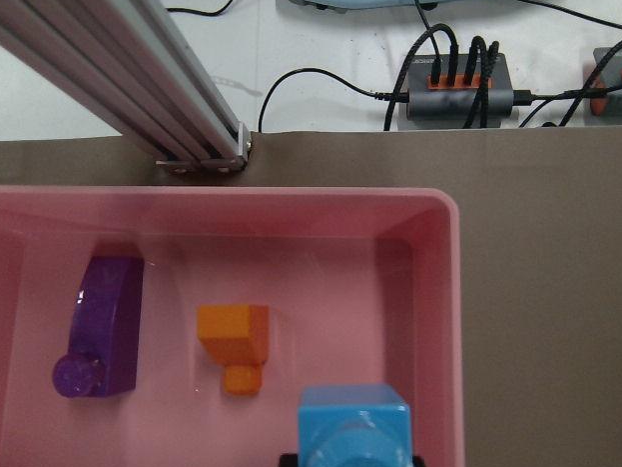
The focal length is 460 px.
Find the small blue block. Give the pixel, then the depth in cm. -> 352,427, 14.2 centimetres
